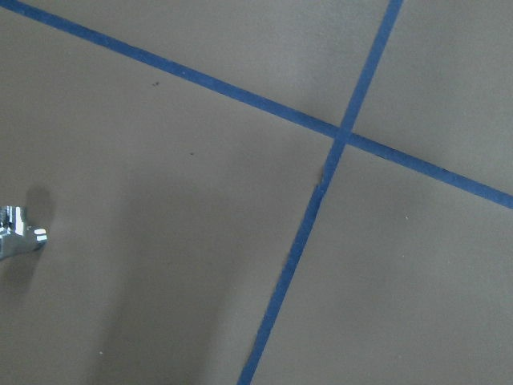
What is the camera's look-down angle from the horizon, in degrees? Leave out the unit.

89

